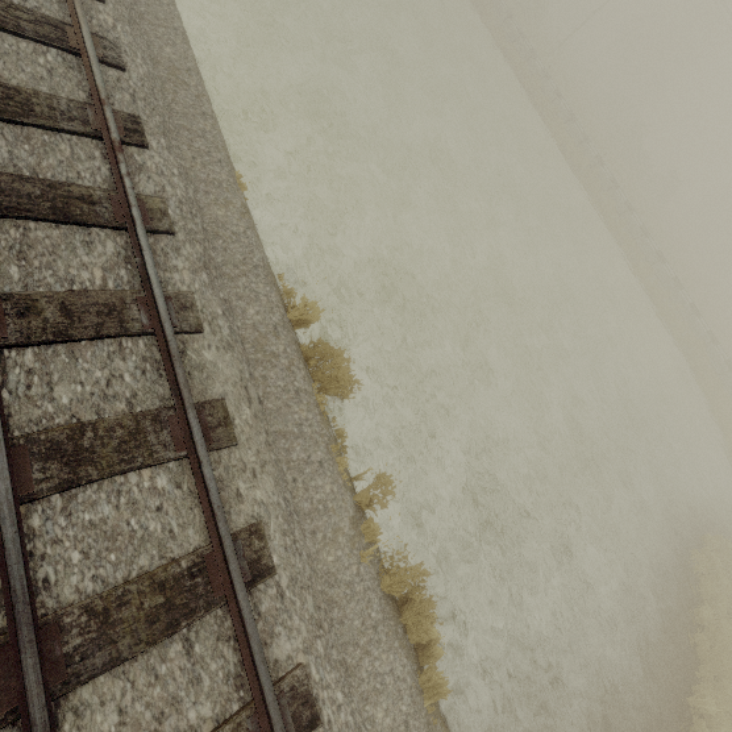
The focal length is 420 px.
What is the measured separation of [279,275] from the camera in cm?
708

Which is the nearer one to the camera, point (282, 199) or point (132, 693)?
point (132, 693)

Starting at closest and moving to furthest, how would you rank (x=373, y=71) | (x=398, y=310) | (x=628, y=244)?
1. (x=398, y=310)
2. (x=373, y=71)
3. (x=628, y=244)

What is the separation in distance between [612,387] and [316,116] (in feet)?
44.8

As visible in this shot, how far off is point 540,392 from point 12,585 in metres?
11.8

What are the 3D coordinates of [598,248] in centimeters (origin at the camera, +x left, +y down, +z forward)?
(-1329, -681, 2416)

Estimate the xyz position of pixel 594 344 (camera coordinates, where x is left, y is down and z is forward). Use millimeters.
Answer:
(-8872, -889, 16593)

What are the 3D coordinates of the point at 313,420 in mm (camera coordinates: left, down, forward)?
(717, 731, 5774)

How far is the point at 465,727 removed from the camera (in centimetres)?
624

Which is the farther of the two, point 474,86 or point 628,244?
point 628,244

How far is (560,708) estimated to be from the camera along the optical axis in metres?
7.51

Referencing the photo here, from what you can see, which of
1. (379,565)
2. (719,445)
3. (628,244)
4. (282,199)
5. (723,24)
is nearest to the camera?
(379,565)

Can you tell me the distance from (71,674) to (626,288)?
90.8 ft

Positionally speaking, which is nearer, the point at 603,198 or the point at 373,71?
the point at 373,71

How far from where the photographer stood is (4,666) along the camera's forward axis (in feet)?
9.87

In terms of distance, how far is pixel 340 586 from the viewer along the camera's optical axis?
5.09 m

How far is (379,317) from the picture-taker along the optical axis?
910 cm

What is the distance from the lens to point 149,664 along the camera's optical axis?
141 inches

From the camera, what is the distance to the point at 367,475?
7.08 m

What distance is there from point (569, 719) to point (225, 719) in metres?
6.67

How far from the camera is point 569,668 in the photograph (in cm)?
807
